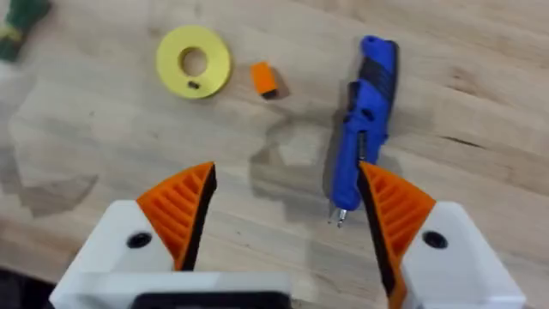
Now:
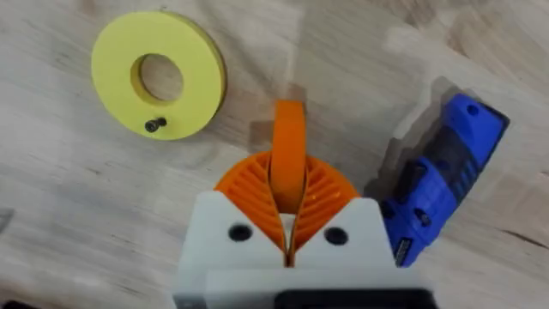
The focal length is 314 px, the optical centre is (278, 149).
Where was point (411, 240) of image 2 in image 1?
[365, 131]
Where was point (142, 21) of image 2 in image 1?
[184, 30]
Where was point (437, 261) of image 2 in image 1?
[403, 171]
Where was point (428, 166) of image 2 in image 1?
[360, 82]
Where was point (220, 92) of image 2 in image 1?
[228, 63]
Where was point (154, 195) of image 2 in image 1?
[193, 146]
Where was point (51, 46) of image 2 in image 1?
[133, 57]
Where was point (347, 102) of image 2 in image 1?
[306, 61]
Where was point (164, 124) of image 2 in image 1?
[198, 87]
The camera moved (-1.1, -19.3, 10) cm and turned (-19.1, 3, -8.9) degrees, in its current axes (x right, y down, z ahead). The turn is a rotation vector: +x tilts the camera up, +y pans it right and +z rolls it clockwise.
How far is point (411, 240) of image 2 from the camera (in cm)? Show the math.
In image 1: (365, 131)
Lens distortion: small
Without the rotation = (365, 131) rotated by (19.1, -3, 8.9) degrees = (363, 35)
Disparity in y = 35 - 240 = -205 px
Pixels from centre = 35 - 149 = -114 px
Depth = (focal length * move down - pixels from centre * move ahead) / disparity = (314 * (-19.3) - (-114) * 10) / (-205) = (-6060.2 - (-1140)) / (-205) = -4920.2 / (-205) = 24.0 cm
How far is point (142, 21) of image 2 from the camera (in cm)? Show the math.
In image 1: (184, 30)
Lens distortion: small
Without the rotation = (184, 30) rotated by (19.1, -3, 8.9) degrees = (176, -136)
Disparity in y = -136 - 21 = -157 px
Pixels from centre = -136 - 149 = -285 px
Depth = (focal length * move down - pixels from centre * move ahead) / disparity = (314 * (-19.3) - (-285) * 10) / (-157) = (-6060.2 - (-2850)) / (-157) = -3210.2 / (-157) = 20.4 cm
